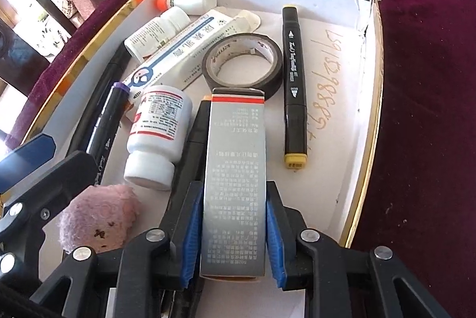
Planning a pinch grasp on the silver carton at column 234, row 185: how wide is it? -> 0.027 metres
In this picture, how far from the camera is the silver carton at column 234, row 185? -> 0.105 metres
